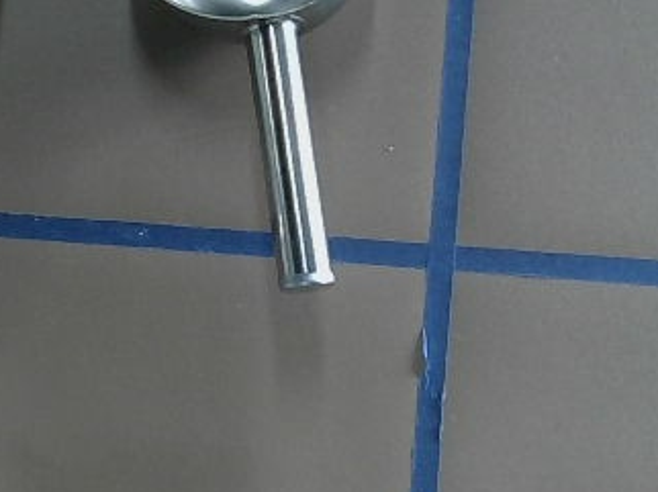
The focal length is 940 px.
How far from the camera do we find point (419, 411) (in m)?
0.369

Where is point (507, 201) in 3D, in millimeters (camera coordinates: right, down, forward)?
(69, -17, 375)

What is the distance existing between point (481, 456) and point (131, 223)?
16.4 cm

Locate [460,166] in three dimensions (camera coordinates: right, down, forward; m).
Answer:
(0.051, -0.031, 0.375)

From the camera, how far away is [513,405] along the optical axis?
370mm

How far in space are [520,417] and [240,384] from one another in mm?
109

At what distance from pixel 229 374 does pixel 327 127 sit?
105mm

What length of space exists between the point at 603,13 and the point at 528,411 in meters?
0.158

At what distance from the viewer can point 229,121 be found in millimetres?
375

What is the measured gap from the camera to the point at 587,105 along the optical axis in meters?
0.378

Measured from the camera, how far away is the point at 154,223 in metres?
0.372

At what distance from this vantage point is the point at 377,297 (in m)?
0.372

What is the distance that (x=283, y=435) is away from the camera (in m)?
0.368

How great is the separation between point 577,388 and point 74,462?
19.8 cm

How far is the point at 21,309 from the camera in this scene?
370mm

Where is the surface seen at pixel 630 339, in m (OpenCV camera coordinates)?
(0.115, 0.036, 0.373)

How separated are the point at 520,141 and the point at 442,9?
0.199ft

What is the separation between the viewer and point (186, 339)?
0.370 m
